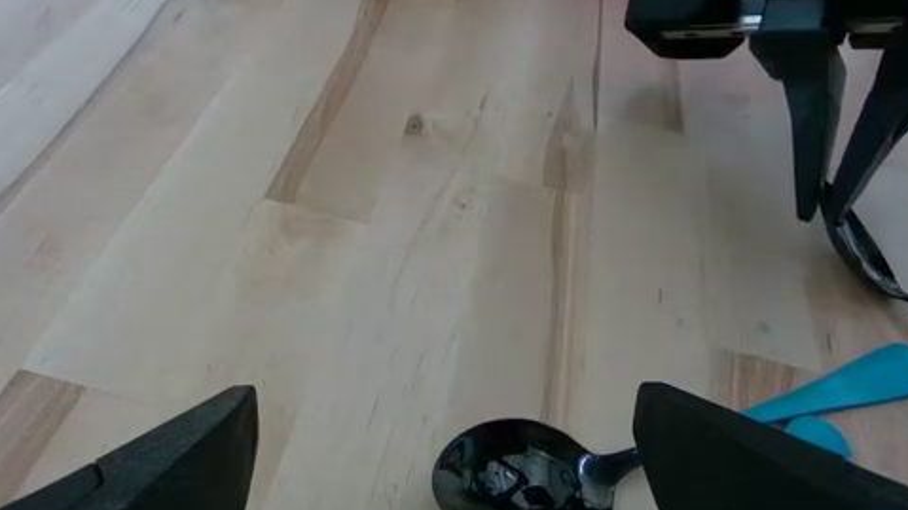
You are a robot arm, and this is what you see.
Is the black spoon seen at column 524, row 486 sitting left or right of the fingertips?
Hmm, right.
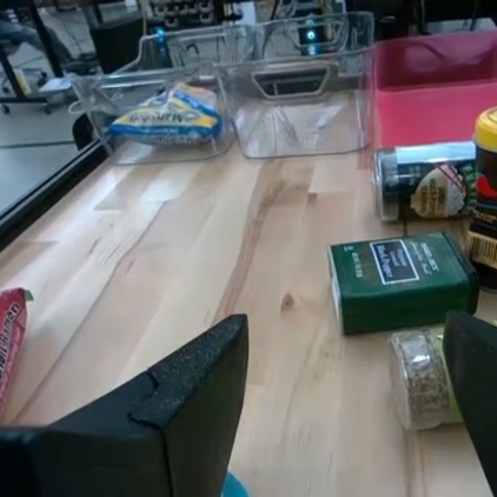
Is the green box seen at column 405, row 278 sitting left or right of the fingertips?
Hmm, right.
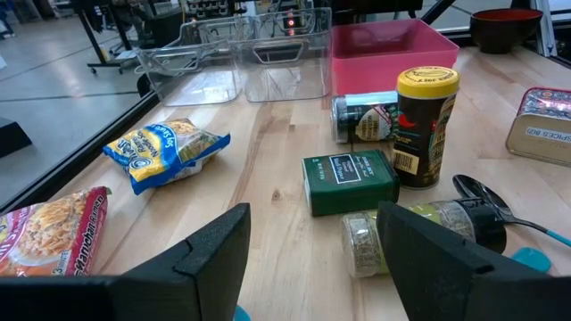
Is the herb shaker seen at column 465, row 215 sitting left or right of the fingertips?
Hmm, right.
